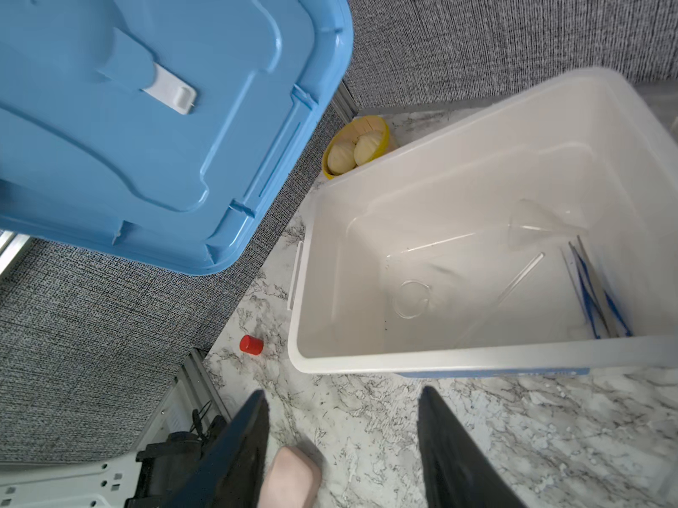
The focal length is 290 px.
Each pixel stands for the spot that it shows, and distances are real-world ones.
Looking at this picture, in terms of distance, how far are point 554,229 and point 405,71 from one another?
0.457m

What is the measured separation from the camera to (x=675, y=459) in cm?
24.2

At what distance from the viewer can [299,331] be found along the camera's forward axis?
1.021ft

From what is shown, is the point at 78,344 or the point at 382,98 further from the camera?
the point at 382,98

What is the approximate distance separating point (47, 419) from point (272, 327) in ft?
1.524

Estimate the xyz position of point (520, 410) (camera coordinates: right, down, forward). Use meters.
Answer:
(0.193, 0.156, 0.310)

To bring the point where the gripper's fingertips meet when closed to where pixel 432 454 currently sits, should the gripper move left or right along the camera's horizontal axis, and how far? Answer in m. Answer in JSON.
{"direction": "right", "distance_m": 0.028}

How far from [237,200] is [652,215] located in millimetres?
323

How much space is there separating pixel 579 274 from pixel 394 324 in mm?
234

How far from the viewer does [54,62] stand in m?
0.155

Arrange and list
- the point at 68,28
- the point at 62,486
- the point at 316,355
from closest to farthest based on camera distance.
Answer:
the point at 68,28, the point at 316,355, the point at 62,486

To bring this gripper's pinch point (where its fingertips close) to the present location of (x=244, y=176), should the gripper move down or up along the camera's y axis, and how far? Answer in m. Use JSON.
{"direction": "up", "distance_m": 0.110}

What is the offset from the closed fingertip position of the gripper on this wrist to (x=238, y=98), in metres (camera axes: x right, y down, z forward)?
(-0.074, -0.157, 0.114)

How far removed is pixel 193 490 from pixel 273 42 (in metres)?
0.237

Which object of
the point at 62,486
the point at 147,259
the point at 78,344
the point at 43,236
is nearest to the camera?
the point at 43,236

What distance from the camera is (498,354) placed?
19.4cm

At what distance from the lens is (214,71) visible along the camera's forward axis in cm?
19.5

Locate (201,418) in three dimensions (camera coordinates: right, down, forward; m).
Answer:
(-0.268, 0.297, 0.560)

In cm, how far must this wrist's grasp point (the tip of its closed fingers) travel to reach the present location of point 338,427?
36.9

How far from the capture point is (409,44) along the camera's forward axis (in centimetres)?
56.5

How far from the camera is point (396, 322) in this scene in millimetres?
435

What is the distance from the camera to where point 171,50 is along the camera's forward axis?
0.586 feet

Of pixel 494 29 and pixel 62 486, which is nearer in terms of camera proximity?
pixel 62 486

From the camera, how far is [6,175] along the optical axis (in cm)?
17.2

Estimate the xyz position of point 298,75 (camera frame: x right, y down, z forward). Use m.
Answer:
(-0.032, -0.133, 0.220)

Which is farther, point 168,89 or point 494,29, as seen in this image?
point 494,29

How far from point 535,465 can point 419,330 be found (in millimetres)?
173
